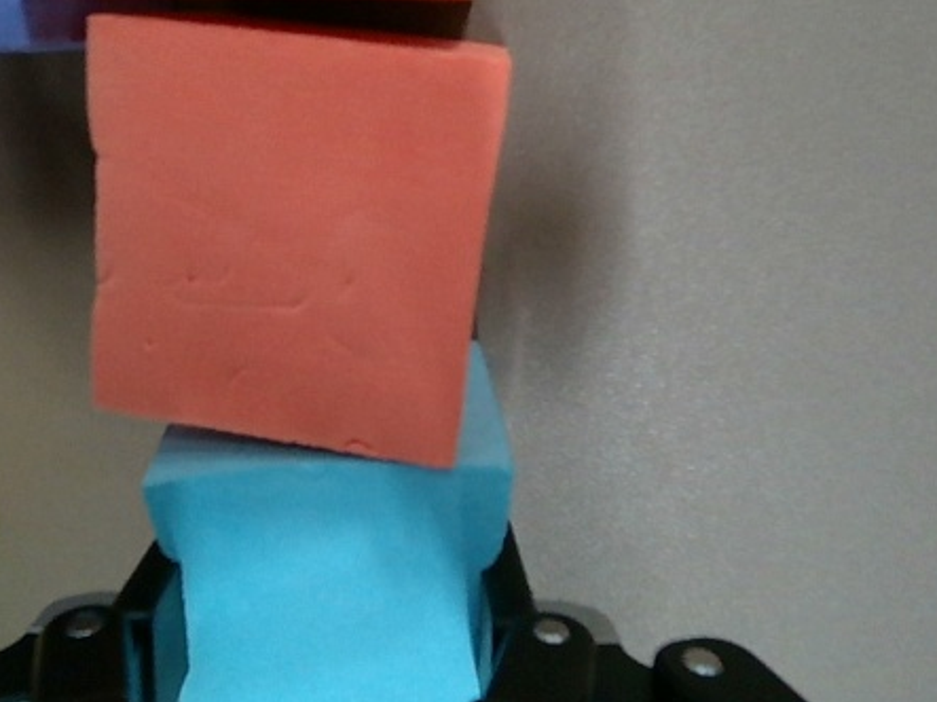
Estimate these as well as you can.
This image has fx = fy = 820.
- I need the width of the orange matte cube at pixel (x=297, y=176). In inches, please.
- roughly 2.2 inches
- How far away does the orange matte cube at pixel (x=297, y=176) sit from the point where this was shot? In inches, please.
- roughly 4.5 inches
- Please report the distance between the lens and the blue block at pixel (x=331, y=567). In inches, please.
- roughly 5.4 inches
